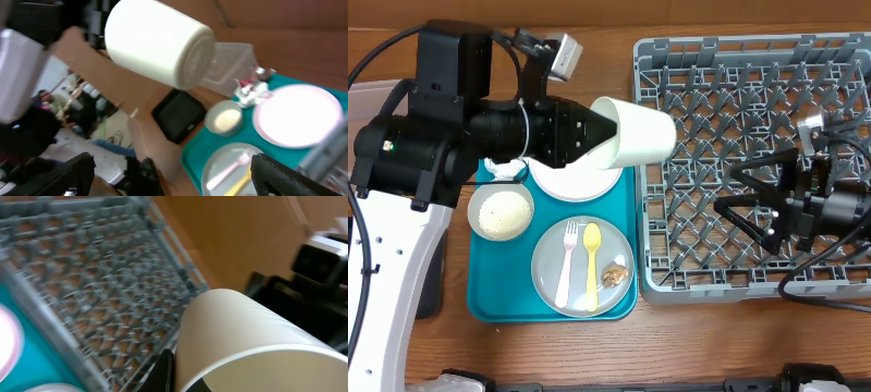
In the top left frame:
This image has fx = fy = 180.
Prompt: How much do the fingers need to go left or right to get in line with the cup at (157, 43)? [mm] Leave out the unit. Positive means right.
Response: -11

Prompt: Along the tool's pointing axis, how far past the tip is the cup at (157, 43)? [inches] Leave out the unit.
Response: 2.5

